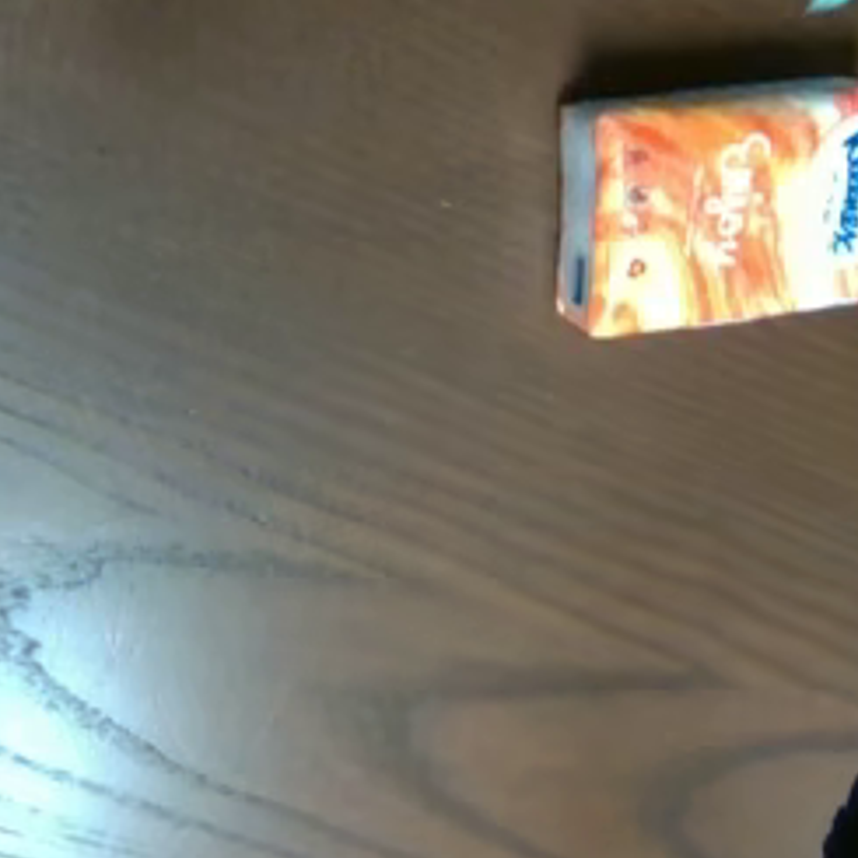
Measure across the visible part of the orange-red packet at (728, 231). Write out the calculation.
Real size ≈ 5.3 cm
Opposite edges: (716, 94), (737, 320)
Apparent size = √((737 - 716)² + (320 - 94)²) = 227 px
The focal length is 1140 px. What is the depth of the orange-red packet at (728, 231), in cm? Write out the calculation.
Distance from the camera = focal length · real size / apparent size = 1140 · 5.3 / 227 = 26.6 cm
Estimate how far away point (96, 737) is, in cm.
30.8
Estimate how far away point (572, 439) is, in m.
0.303
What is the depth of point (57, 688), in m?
0.301
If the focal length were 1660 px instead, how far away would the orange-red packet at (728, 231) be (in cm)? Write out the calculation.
Distance from the camera = focal length · real size / apparent size = 1660 · 5.3 / 227 = 38.8 cm
